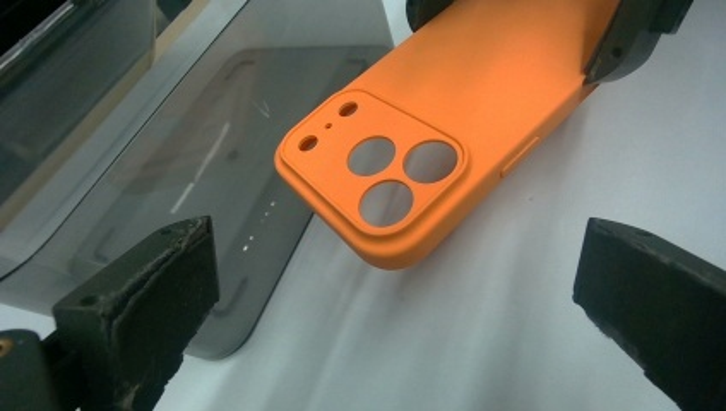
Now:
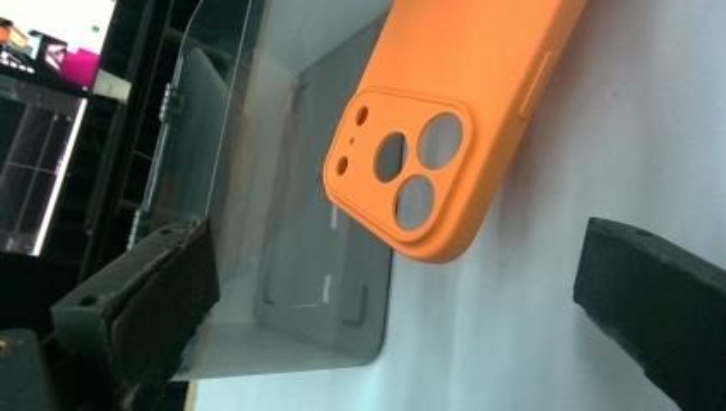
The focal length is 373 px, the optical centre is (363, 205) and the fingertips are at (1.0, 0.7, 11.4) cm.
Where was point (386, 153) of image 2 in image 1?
[365, 150]
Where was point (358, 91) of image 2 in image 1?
[350, 87]
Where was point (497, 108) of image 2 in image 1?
[490, 157]
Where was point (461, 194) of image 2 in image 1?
[439, 211]
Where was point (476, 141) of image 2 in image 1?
[467, 173]
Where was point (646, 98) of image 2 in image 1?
[551, 210]
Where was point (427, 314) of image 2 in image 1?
[308, 324]
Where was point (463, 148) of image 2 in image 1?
[454, 174]
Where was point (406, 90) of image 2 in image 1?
[407, 108]
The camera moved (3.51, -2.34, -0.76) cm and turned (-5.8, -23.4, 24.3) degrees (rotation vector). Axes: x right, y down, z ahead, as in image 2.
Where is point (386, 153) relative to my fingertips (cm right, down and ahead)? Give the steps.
Match in image 1: (365, 150)
Lens distortion: small
Corrected for the turn = (365, 150) rotated by (5.8, 23.4, -24.3) degrees = (489, 76)
Parallax in x = 489 − 386 = 103 px
Pixels from centre = 489 − 363 = 126 px
Depth = (focal length × move right − pixels from centre × move ahead) / parallax = (373 × 3.51 − 126 × (-0.76)) / 103 = (1309.23 − (-95.76)) / 103 = 1404.99 / 103 = 13.6 cm
Right of the camera = (x − centre x) × depth / focal length = (386 − 363) × 13.6 / 373 = 0.8 cm
Down from the camera = (y − centre y) × depth / focal length = (153 − 205) × 13.6 / 373 = -1.9 cm
From the fingertips = (right, down, depth) − fingertips = (0.8, -1.9, 13.6) − (1.0, 0.7, 11.4) = (-0.2, -2.6, 2.2) cm
Between the fingers? no
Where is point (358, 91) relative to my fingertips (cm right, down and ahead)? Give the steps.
Match in image 1: (350, 87)
Lens distortion: small
Corrected for the turn = (350, 87) rotated by (5.8, 23.4, -24.3) degrees = (445, 22)
Parallax in x = 445 − 358 = 87 px
Pixels from centre = 445 − 363 = 82 px
Depth = (focal length × move right − pixels from centre × move ahead) / parallax = (373 × 3.51 − 82 × (-0.76)) / 87 = (1309.23 − (-62.32)) / 87 = 1371.55 / 87 = 15.8 cm
Right of the camera = (x − centre x) × depth / focal length = (358 − 363) × 15.8 / 373 = -0.2 cm
Down from the camera = (y − centre y) × depth / focal length = (91 − 205) × 15.8 / 373 = -4.8 cm
From the fingertips = (right, down, depth) − fingertips = (-0.2, -4.8, 15.8) − (1.0, 0.7, 11.4) = (-1.2, -5.5, 4.4) cm
Between the fingers? no
